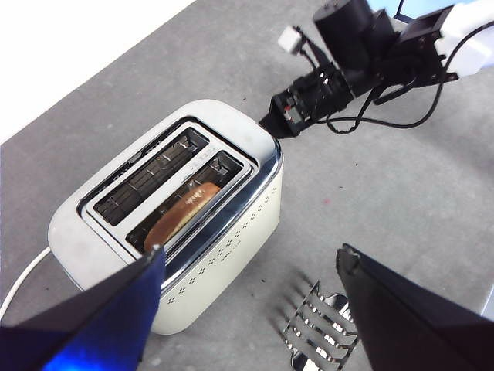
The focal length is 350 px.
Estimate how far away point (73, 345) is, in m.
0.075
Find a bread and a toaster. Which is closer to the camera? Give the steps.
Bread: at (187, 206), depth ~ 36.5 cm
Toaster: at (206, 142), depth ~ 40.8 cm
Comparison: 36.5 < 40.8
Answer: bread
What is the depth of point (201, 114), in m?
0.422
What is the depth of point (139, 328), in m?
0.106
